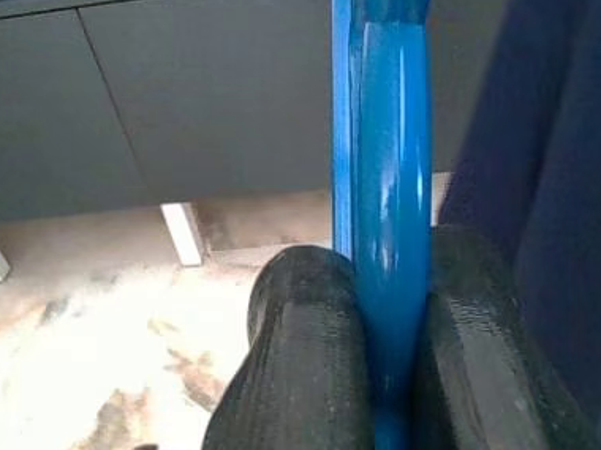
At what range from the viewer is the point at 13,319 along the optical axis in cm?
121.3

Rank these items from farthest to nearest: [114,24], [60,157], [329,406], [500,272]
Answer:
1. [60,157]
2. [114,24]
3. [500,272]
4. [329,406]

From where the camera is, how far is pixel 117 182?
100.1 cm

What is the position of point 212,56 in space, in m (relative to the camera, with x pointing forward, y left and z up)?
(0.870, 0.116, 0.227)

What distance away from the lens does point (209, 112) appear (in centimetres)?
92.3

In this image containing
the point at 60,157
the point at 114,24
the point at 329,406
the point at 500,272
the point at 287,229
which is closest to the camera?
the point at 329,406

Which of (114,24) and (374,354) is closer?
(374,354)

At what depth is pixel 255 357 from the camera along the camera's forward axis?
68mm

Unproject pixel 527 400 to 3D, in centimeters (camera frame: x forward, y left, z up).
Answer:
(5.9, -2.1, -1.6)

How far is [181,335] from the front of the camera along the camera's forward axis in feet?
3.672

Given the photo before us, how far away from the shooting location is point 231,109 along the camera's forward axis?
91.9 centimetres

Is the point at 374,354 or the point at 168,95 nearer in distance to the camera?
the point at 374,354

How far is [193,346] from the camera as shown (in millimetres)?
1097

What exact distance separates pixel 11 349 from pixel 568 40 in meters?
1.115

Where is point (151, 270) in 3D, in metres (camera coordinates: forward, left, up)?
(1.255, 0.287, -0.089)

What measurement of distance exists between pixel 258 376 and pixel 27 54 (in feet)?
3.002

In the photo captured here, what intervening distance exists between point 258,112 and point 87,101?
0.782ft

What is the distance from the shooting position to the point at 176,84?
35.30 inches

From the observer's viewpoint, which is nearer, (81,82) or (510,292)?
(510,292)

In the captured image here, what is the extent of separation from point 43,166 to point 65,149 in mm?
51

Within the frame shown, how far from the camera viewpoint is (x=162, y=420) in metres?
0.998

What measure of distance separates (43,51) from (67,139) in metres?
0.135

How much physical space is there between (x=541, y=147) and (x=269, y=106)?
0.630m
